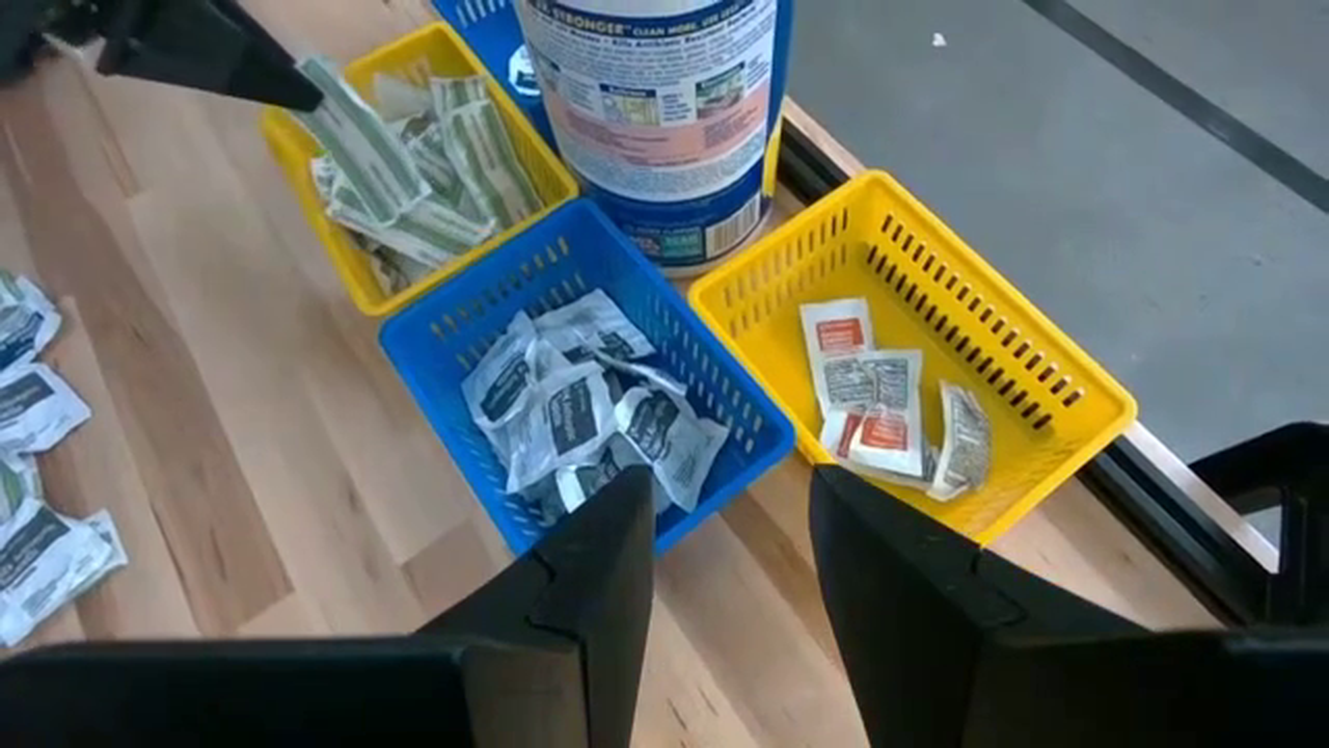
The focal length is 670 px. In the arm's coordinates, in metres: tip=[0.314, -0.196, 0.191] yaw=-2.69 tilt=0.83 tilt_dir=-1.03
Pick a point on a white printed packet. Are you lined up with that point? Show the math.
White printed packet: at (44, 412)
Spot straight below the gripper: (745, 622)
Error right in the picture ≈ -0.355 m
Error up in the picture ≈ 0.101 m
Picture right, in the arm's axes = (cos(yaw), sin(yaw)) = (cos(-2.69), sin(-2.69)) = (-0.900, -0.436)
Picture up, in the arm's axes = (-sin(yaw), cos(yaw)) = (0.436, -0.900)
Move = error right × picture right + error up × picture up = -0.355 × (-0.900, -0.436) + 0.101 × (0.436, -0.900) = (0.364, 0.064) m
Target = tip + move = (0.314, -0.196) + (0.364, 0.064) = (0.678, -0.132) m
Distance to move = √(0.364² + 0.064²) = 0.370 m
Lined up (within 0.02 m)? 0.370 ≥ 0.02, so no
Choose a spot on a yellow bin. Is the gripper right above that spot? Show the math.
Yellow bin: at (864, 246)
Spot straight below the gripper: (745, 622)
Error right in the picture ≈ 0.068 m
Error up in the picture ≈ 0.176 m
Picture right, in the arm's axes = (cos(yaw), sin(yaw)) = (cos(-2.69), sin(-2.69)) = (-0.900, -0.436)
Picture up, in the arm's axes = (-sin(yaw), cos(yaw)) = (0.436, -0.900)
Move = error right × picture right + error up × picture up = 0.068 × (-0.900, -0.436) + 0.176 × (0.436, -0.900) = (0.016, -0.188) m
Target = tip + move = (0.314, -0.196) + (0.016, -0.188) = (0.330, -0.384) m
Distance to move = √(0.016² + (-0.188)²) = 0.189 m
Lined up (within 0.02 m)? 0.189 ≥ 0.02, so no
